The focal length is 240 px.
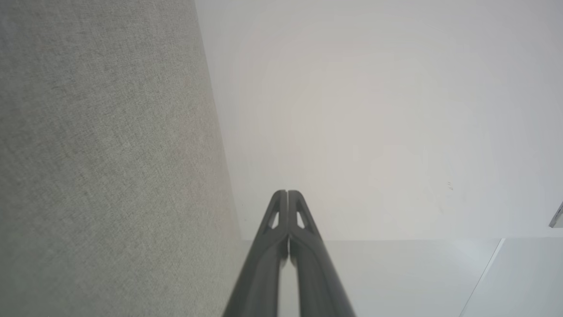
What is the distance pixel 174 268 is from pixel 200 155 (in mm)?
154

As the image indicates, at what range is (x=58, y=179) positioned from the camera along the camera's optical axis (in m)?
0.141

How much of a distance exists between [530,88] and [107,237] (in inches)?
32.04

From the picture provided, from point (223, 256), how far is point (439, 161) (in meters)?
0.595

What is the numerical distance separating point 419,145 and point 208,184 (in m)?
0.541

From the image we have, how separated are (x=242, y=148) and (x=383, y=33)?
0.481 metres

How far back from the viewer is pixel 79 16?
15.6 cm

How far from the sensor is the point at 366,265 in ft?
2.939

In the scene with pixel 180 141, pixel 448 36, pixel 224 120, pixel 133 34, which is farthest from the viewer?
pixel 224 120

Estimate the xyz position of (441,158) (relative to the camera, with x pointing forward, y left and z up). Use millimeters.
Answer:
(622, -433, -1)

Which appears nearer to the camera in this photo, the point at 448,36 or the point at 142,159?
the point at 142,159

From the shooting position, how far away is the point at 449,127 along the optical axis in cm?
58.1

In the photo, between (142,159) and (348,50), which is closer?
(142,159)

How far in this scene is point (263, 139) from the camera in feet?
2.311

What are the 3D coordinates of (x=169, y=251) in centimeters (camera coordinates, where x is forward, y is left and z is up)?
(25.4, 11.8, -9.9)

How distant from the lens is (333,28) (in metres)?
0.555

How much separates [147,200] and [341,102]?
0.533 meters

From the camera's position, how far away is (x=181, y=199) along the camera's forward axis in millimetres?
283

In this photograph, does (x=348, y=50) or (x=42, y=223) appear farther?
(x=348, y=50)

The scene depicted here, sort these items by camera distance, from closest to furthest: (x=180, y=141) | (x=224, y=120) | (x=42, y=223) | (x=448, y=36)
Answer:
(x=42, y=223)
(x=180, y=141)
(x=448, y=36)
(x=224, y=120)

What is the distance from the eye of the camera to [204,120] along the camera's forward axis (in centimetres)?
38.3

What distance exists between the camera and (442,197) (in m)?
0.675

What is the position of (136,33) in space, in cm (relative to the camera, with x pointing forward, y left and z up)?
(21.4, 13.2, 11.4)
